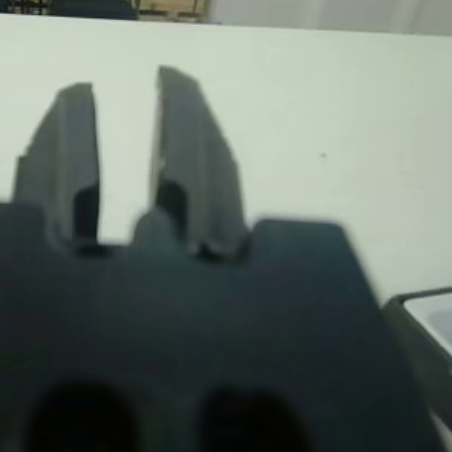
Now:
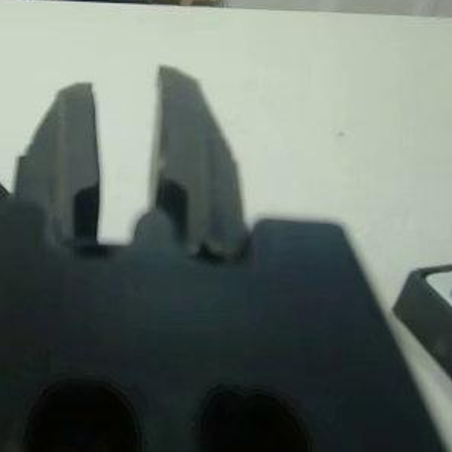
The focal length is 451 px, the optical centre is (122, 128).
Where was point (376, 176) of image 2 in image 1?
[357, 198]
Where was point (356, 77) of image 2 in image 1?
[338, 96]
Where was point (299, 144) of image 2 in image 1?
[283, 165]
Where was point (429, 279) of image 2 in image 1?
[407, 305]
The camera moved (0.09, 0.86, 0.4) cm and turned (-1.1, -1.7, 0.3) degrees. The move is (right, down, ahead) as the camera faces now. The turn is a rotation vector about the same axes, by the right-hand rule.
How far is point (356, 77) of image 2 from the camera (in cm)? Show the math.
Same point in image 1: (338, 96)
Lens distortion: small
With the camera's turn undone = (338, 96) rotated by (1.1, 1.7, -0.3) degrees = (355, 86)
Shift in y = 86 - 77 = 9 px, too small to triangulate
Depth by eye ≈ 45.8 cm
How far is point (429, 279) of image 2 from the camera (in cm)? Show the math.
Same point in image 1: (407, 305)
Lens distortion: small
With the camera's turn undone = (407, 305) rotated by (1.1, 1.7, -0.3) degrees = (425, 297)
Shift in y = 297 - 279 = 18 px
Pixels from centre = 297 - 128 = 169 px
Depth = (focal length · move down - pixels from centre · move ahead) / shift = (451 · 0.86 - 169 · 0.4) / 18 = (387.86 - 67.6) / 18 = 320.26 / 18 = 17.8 cm
